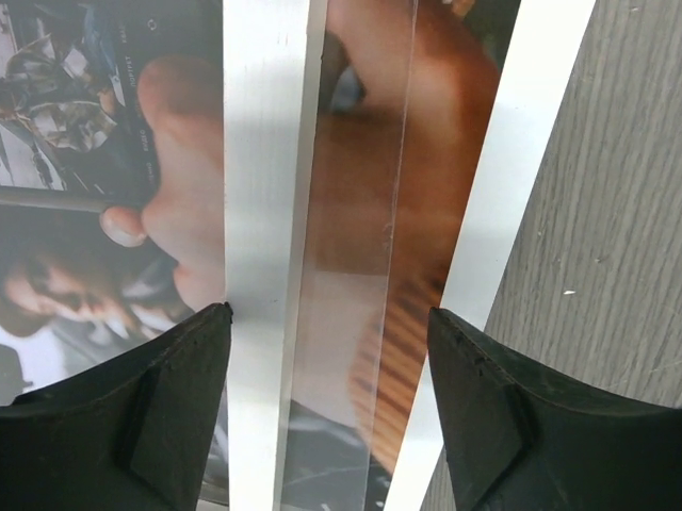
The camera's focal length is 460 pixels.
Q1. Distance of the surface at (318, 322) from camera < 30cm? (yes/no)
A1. yes

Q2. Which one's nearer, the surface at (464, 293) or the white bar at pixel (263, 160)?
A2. The nearer to the camera, of the surface at (464, 293) and the white bar at pixel (263, 160), is the white bar at pixel (263, 160).

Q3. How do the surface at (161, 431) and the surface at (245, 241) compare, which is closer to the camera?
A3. Measured from the camera, the closer of the surface at (161, 431) and the surface at (245, 241) is the surface at (161, 431).

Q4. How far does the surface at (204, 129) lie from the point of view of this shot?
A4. The surface at (204, 129) is at a depth of 13.7cm.

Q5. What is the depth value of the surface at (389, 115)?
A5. Measured from the camera, the surface at (389, 115) is 12.7cm away.

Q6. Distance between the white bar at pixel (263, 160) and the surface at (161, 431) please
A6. The distance of the white bar at pixel (263, 160) from the surface at (161, 431) is about 7.4cm.

